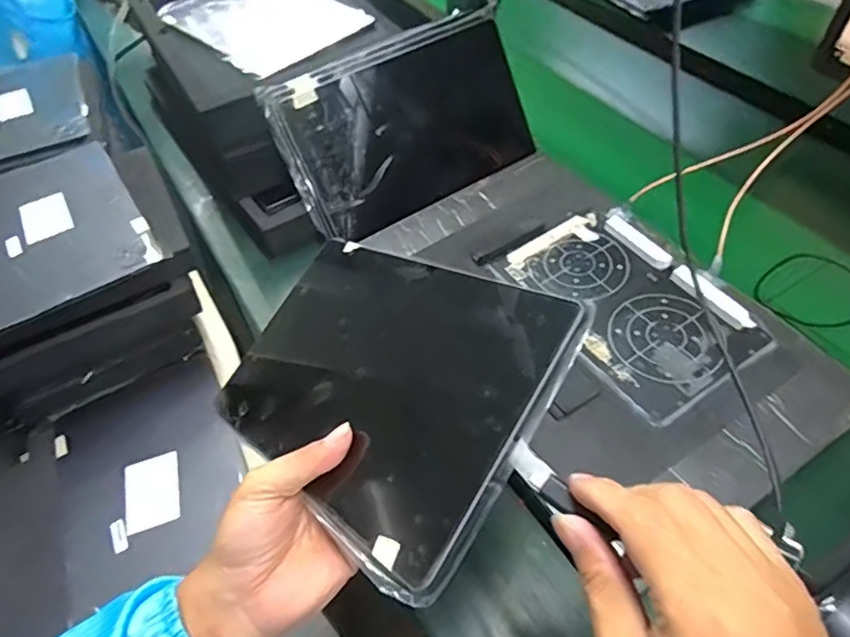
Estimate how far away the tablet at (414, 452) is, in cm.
37.4
